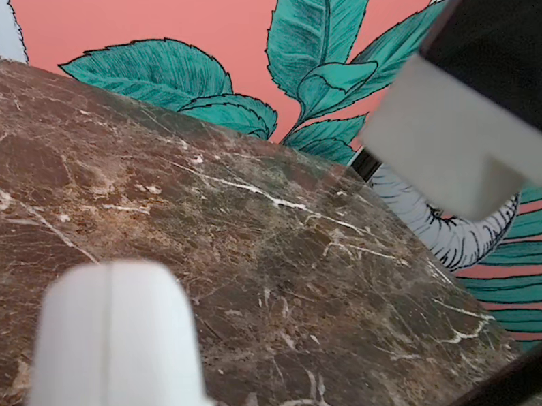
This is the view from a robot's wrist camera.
Operator: How far back from the lens is the spot at pixel (393, 3) (cm)?
Robot: 71.2
Operator: How much distance separates the camera from the spot at pixel (397, 289) (cm)?
Robot: 54.3
Operator: How far away does the spot at pixel (7, 30) sit from the point where this was shot (cm)?
Robot: 44.4
Operator: Which is farther away in this picture, the spot at pixel (503, 45) or the spot at pixel (18, 175)?
Robot: spot at pixel (18, 175)
Operator: I'd like the distance from the camera to the spot at pixel (297, 56). Give it in cm.
Robot: 67.7
Operator: In three-dimensional space, how far apart are the spot at pixel (297, 56) and the spot at pixel (503, 45) (cm)?
Robot: 60.0
